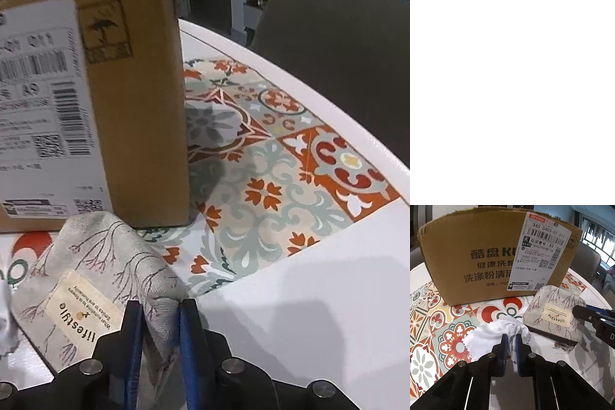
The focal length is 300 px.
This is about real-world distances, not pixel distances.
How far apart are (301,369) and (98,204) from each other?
138 mm

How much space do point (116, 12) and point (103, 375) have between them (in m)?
0.112

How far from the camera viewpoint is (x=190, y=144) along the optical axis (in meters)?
0.236

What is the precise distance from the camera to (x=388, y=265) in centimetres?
16.4

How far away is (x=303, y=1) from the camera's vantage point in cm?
34.8

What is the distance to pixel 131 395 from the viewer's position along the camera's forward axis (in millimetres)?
64

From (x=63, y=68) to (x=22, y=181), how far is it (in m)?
0.074

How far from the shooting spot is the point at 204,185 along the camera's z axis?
0.678 feet

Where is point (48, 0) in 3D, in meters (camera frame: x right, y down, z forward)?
(-0.049, -0.072, 0.074)

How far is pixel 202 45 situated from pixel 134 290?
379 mm

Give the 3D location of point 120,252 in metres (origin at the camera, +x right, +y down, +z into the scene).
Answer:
(-0.038, 0.022, 0.133)

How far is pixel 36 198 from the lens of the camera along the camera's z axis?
0.496ft

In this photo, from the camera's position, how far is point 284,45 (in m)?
0.394

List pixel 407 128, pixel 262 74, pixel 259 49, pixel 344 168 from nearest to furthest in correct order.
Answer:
pixel 344 168 < pixel 407 128 < pixel 262 74 < pixel 259 49

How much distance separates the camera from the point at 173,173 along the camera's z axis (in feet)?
0.476

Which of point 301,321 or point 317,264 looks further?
point 317,264

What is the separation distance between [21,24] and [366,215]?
0.220 meters

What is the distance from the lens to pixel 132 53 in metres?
0.096

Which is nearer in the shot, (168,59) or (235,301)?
(168,59)

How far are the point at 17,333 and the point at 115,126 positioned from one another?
0.403ft

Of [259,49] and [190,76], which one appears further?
[259,49]

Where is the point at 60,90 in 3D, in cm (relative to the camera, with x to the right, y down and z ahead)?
(-5.6, -4.7, 10.4)

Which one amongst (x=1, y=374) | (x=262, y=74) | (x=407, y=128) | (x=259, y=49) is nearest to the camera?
(x=1, y=374)
